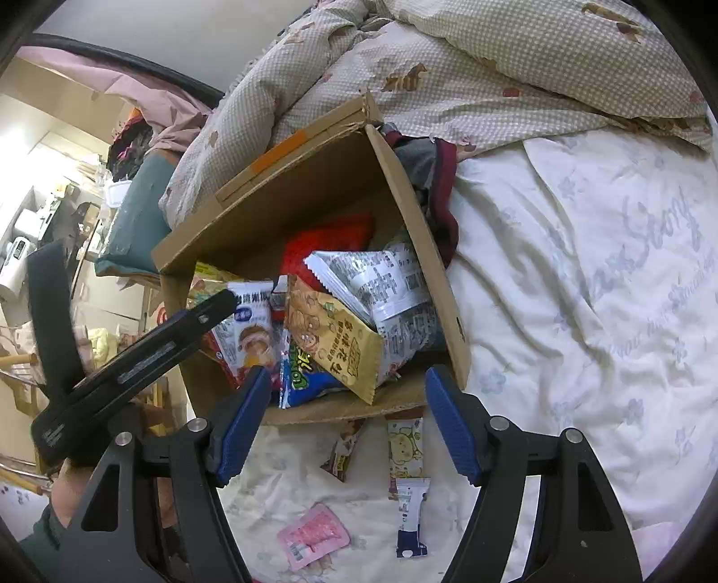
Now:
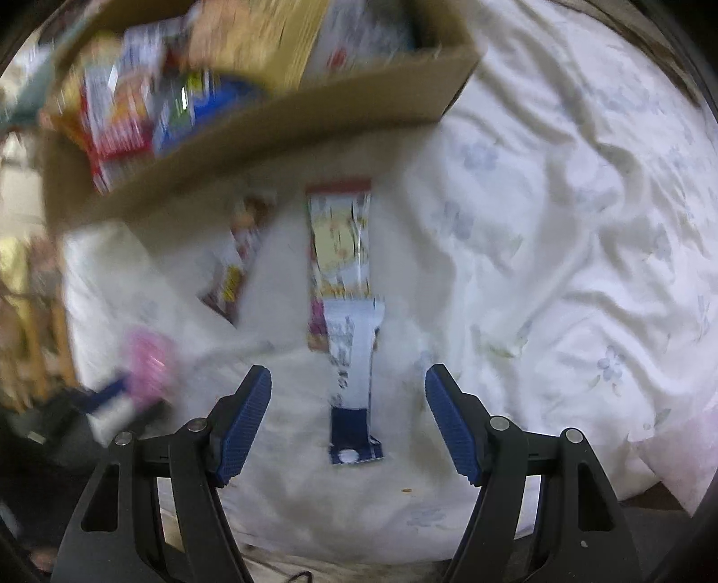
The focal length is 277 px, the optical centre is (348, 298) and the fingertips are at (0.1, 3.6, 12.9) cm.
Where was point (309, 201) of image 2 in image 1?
[387, 423]
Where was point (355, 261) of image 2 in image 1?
[414, 457]
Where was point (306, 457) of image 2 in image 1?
[384, 552]
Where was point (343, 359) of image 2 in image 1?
[405, 508]
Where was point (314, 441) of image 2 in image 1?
[390, 544]
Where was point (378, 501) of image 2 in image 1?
[424, 577]
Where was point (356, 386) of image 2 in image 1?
[411, 521]
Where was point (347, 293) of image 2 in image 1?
[409, 475]
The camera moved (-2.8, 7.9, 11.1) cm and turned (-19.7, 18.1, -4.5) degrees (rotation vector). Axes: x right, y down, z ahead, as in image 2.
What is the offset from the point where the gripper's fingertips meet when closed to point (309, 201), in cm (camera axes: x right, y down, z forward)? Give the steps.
In image 1: (387, 423)
Lens distortion: too large to triangulate
Depth ~ 14.7 cm
Right of the camera ~ -2.1 cm
Down from the camera ~ -5.4 cm
From the fingertips = (right, down, depth) - fingertips = (-2.1, -5.4, 14.7) - (0.1, 3.6, 12.9) = (-2.2, -9.0, 1.8) cm
Is that point where the fingertips would close? no
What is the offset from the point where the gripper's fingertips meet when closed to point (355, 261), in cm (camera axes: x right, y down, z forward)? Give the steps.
In image 1: (414, 457)
Lens distortion: too large to triangulate
Depth ~ 13.7 cm
Right of the camera = (x - centre x) * depth / focal length = (355 - 348) * 13.7 / 277 = 0.3 cm
Down from the camera = (y - centre y) * depth / focal length = (261 - 298) * 13.7 / 277 = -1.8 cm
From the fingertips = (right, down, depth) - fingertips = (0.3, -1.8, 13.7) - (0.1, 3.6, 12.9) = (0.2, -5.4, 0.8) cm
Is that point where the fingertips would close? no
